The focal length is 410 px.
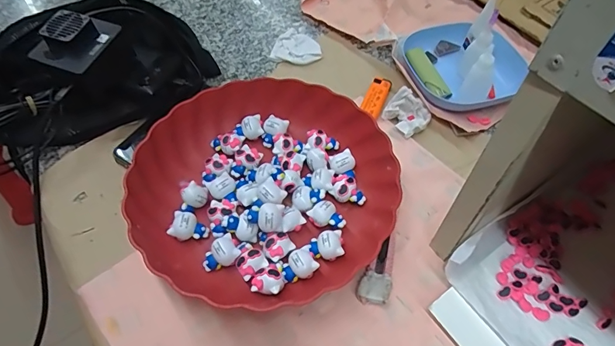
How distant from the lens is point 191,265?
371 mm

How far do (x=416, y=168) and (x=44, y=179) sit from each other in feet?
1.290

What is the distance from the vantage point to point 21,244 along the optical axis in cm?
131.5

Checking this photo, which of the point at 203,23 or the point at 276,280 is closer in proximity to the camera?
the point at 276,280

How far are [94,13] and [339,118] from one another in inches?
12.25

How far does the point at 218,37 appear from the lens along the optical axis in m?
0.579

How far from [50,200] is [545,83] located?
44.3 cm

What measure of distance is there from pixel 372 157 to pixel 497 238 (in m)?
0.138

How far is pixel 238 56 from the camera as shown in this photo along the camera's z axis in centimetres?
55.2

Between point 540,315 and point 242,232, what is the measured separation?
0.852 feet

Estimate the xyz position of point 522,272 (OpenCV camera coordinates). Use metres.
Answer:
(0.184, 0.085, 0.351)

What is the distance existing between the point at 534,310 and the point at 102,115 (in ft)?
1.528

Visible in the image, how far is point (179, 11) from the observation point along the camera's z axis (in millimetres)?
616

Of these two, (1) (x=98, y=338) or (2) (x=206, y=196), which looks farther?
(2) (x=206, y=196)

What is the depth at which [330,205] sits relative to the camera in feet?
1.281

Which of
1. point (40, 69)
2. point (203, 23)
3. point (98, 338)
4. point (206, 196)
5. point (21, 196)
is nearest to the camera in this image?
point (98, 338)

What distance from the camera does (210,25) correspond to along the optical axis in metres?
0.596

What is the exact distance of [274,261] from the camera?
0.364 metres

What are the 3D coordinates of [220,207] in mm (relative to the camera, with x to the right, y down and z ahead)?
(-82, 33, 389)

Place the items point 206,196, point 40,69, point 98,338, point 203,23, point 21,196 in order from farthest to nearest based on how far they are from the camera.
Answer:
1. point 21,196
2. point 203,23
3. point 40,69
4. point 206,196
5. point 98,338

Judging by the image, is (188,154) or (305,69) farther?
(305,69)

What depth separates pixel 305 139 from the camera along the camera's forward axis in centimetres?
44.8

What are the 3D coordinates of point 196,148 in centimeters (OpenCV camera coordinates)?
(-11.8, -2.6, 43.7)
